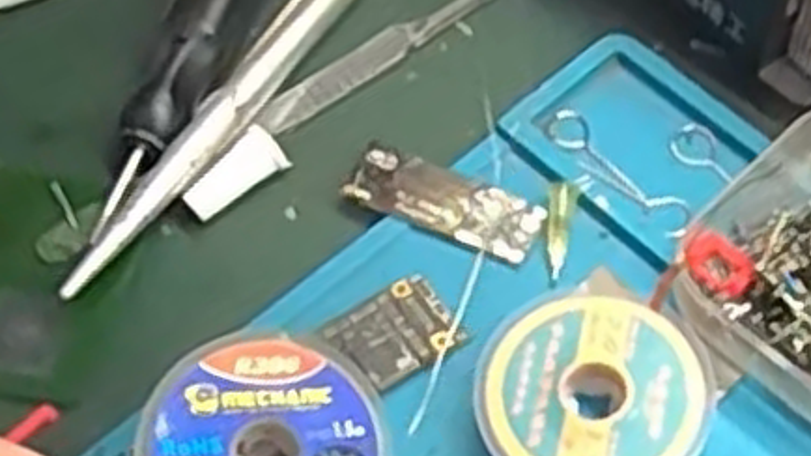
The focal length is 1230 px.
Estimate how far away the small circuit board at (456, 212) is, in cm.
27.0
